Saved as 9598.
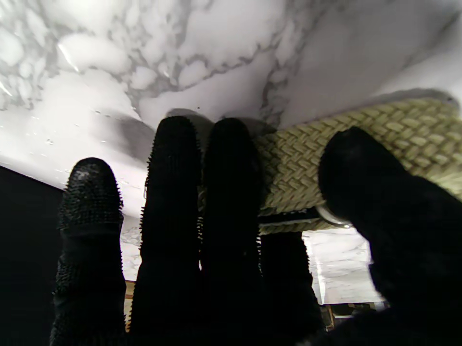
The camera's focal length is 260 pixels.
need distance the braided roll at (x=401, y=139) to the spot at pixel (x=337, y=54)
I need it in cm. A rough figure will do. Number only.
4
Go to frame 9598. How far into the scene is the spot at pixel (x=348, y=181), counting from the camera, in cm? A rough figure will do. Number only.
8
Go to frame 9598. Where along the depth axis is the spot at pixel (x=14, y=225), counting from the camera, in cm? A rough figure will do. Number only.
14
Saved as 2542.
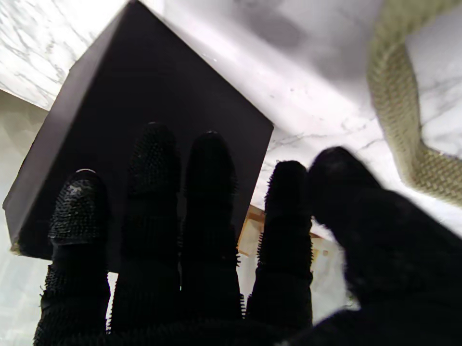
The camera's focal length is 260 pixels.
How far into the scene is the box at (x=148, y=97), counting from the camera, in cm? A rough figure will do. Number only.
15
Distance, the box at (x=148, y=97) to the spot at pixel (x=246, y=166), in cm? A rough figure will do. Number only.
9
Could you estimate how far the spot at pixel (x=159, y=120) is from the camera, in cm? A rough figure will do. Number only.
15
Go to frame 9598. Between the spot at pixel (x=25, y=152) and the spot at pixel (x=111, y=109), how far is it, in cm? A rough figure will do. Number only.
6
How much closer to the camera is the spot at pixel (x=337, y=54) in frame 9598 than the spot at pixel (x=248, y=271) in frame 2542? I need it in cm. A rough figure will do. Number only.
78
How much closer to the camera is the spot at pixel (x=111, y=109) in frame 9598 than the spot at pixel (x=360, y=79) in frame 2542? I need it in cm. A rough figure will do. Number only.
5
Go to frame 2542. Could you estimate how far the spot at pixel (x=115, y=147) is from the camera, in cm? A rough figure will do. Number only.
14
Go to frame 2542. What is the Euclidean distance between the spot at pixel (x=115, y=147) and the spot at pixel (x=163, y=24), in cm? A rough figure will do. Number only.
8
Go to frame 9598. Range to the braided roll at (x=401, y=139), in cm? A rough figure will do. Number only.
9
